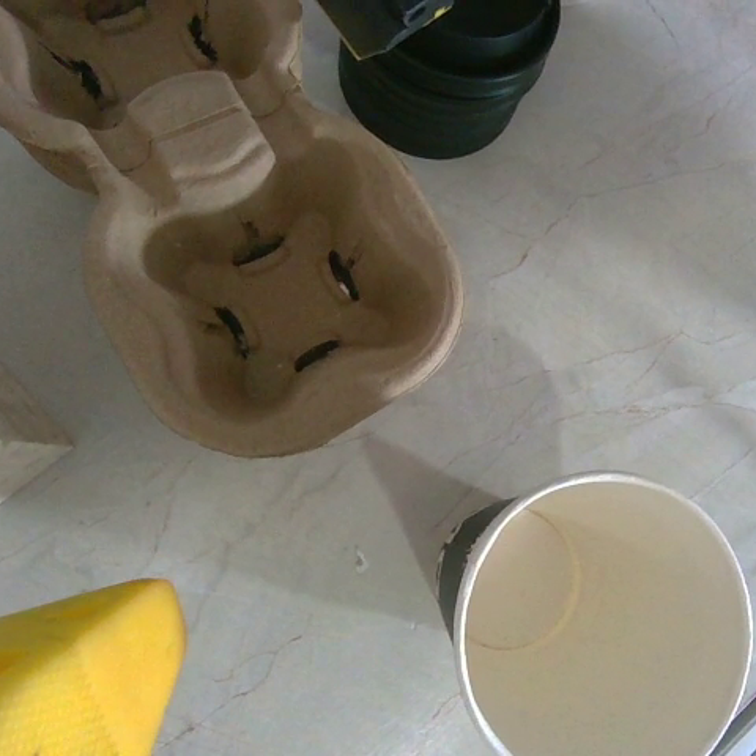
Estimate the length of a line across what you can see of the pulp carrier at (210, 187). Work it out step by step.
Real span ≈ 9.4 cm
Opposite edges: (84, 259), (337, 115)
Span in pixels = √((337 - 84)² + (259 - 115)²) = 291 px
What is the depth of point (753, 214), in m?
0.335
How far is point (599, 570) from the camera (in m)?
0.258
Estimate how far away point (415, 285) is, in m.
0.214
